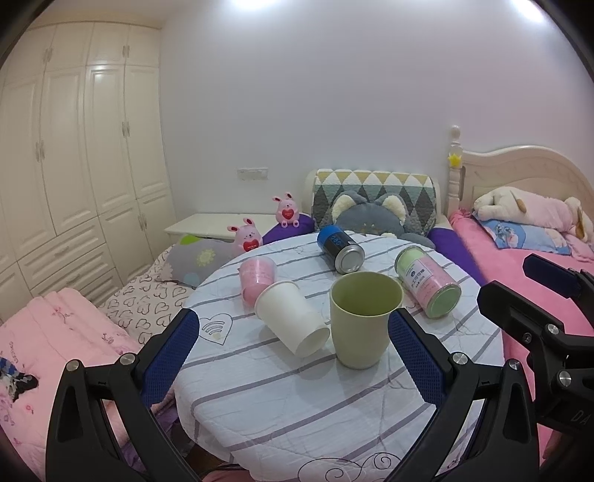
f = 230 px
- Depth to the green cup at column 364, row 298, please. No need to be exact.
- 26 cm
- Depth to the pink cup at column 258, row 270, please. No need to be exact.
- 37 cm
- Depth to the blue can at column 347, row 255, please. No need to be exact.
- 42 cm
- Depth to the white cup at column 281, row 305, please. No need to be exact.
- 28 cm
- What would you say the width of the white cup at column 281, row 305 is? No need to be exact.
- 6 cm
